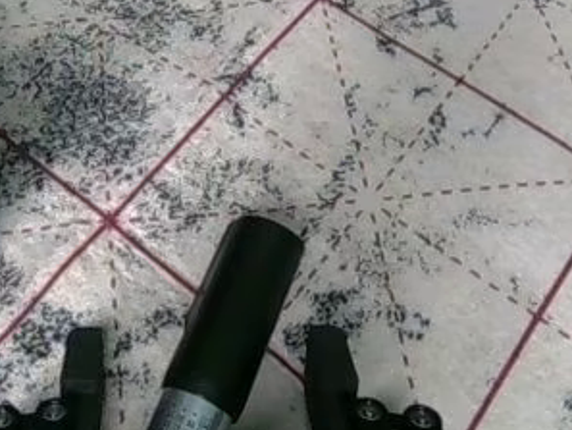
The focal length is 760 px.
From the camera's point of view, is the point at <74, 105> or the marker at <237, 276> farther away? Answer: point at <74, 105>
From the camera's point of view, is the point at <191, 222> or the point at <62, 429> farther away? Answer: point at <191, 222>
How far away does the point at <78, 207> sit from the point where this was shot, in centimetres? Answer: 19.6
